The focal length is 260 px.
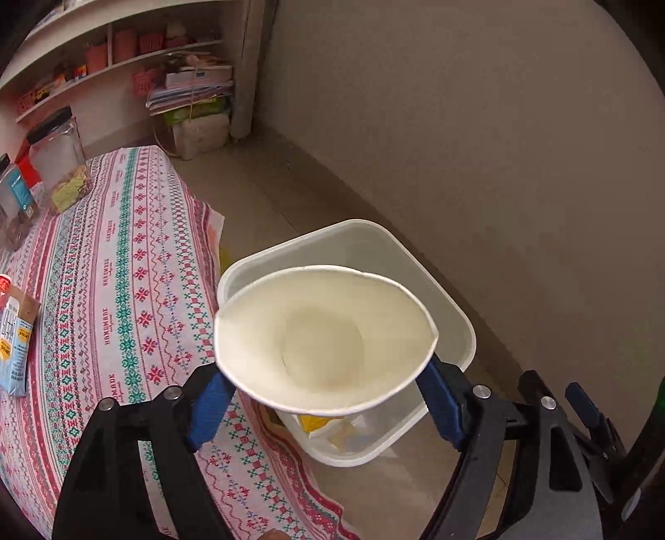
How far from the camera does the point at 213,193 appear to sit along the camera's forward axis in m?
0.705

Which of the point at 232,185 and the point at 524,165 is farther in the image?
the point at 232,185

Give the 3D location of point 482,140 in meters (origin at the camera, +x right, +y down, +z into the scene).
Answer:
(0.279, -0.243, 0.348)

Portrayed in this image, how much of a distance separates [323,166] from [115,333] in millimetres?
695

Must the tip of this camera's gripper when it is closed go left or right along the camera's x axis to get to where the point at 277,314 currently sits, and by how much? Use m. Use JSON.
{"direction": "left", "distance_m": 0.022}

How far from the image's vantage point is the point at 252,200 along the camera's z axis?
2.334 ft

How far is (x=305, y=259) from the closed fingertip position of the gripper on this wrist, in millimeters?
188

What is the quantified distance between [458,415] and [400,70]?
596mm

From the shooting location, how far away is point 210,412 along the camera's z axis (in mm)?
73

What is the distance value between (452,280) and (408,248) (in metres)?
0.137

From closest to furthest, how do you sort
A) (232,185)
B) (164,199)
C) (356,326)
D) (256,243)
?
(356,326), (164,199), (256,243), (232,185)

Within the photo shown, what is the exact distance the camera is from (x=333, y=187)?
727mm

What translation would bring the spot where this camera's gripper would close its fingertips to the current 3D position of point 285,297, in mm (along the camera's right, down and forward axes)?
(-18, -25, -22)

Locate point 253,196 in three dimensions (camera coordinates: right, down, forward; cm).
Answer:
(-22.3, -23.9, 72.3)

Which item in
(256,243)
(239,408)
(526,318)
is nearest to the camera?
(239,408)

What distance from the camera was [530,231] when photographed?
34.3 centimetres

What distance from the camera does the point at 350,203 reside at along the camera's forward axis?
0.701 meters

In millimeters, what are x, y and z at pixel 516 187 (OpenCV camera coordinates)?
(331, -155, 334)

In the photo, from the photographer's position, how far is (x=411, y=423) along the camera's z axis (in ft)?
0.608

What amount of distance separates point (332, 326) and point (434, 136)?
1.584 feet

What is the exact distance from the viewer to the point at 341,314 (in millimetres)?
111

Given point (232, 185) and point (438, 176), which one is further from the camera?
point (232, 185)

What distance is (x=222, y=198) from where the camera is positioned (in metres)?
0.699

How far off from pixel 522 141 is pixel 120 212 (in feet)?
2.071

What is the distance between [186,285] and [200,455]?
0.160m

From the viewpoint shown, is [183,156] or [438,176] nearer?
[438,176]

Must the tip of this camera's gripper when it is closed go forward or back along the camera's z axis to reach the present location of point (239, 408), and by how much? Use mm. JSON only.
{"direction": "forward", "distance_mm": 46}
